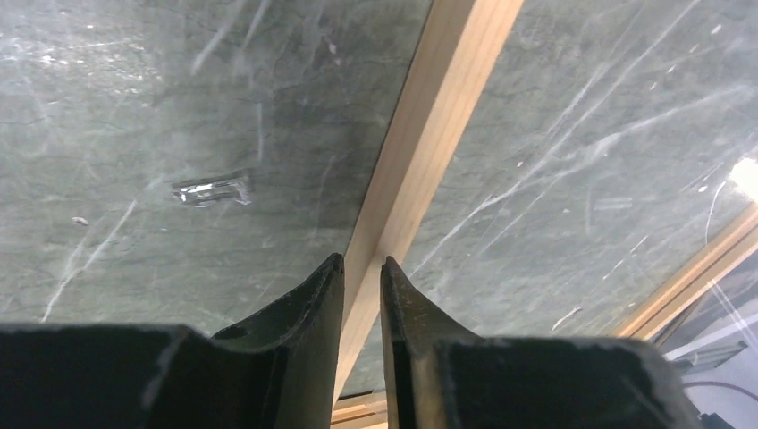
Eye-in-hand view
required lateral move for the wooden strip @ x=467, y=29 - Right.
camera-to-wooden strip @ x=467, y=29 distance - 114 mm.
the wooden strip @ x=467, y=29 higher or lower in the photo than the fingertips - Higher.
